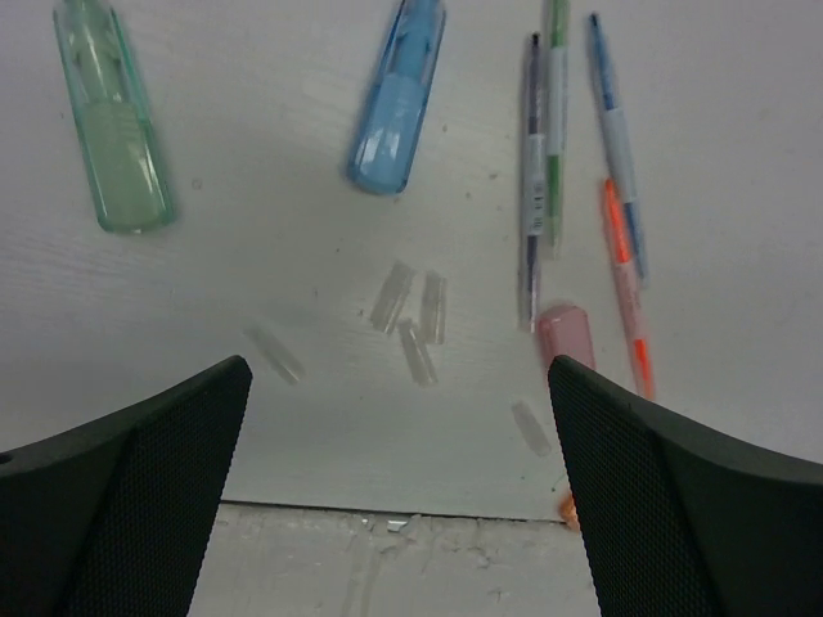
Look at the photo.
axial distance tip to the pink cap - 0.090 metres
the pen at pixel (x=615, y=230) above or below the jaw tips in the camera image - above
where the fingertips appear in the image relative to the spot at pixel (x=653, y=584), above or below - above
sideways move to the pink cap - 0.087 metres to the right
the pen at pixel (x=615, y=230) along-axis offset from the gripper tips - 0.131 metres
